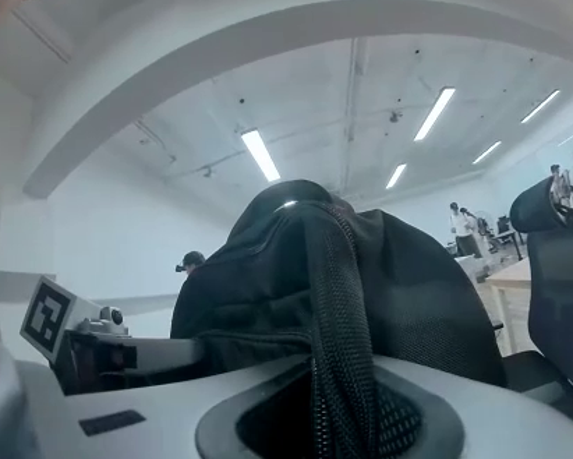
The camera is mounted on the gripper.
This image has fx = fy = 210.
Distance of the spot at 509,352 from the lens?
0.72 metres
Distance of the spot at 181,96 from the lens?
2.16 metres
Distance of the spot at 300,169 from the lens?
4.51 metres
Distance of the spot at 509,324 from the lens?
0.77 metres
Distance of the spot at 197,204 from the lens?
3.78 metres
